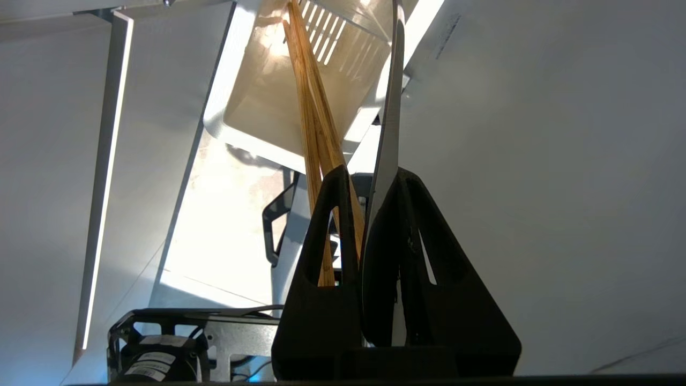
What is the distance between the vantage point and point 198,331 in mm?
431

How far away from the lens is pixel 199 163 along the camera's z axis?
0.945 meters

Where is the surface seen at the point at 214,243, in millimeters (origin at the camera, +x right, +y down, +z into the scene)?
(-404, 147, 1114)

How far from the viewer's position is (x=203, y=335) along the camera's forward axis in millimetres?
431

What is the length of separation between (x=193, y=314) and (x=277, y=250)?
0.364 meters

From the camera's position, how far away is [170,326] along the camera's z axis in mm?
432

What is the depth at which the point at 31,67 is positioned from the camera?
259 mm

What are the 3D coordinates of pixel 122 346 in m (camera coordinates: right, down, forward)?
(-0.272, 0.187, 0.431)

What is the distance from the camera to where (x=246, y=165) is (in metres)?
0.939

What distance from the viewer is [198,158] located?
36.88 inches

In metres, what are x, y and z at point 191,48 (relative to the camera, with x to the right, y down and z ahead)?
(-0.232, -0.231, 0.538)

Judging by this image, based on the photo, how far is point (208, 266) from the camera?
3.858 feet

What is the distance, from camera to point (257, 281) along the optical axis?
119.6 cm

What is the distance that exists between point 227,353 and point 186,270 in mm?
867
